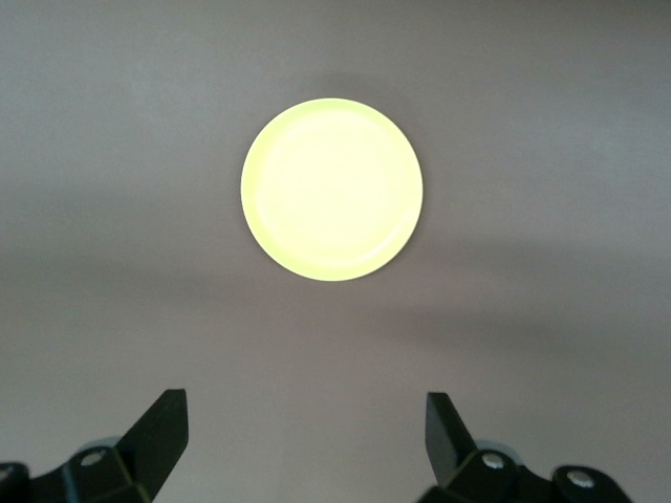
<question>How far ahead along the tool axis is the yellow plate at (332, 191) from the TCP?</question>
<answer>~28.0 cm.</answer>
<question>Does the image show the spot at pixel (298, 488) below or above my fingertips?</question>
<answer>Below.</answer>
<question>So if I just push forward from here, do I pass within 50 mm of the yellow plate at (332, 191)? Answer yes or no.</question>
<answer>No.</answer>
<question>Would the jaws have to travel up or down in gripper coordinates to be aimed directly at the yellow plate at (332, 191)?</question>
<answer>Up.</answer>
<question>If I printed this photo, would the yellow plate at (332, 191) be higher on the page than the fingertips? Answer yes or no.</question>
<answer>Yes.</answer>
